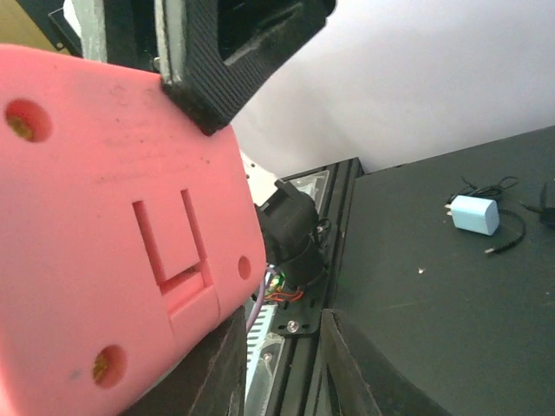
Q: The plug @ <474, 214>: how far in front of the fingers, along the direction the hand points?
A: 0.292 metres
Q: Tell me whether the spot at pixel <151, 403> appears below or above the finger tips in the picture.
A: below
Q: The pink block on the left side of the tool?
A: yes
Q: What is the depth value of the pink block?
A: 0.056 metres
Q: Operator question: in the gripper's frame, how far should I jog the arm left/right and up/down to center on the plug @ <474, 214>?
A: right: 0.231 metres and down: 0.110 metres
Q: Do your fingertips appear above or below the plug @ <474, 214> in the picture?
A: below
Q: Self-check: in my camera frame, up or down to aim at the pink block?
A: up
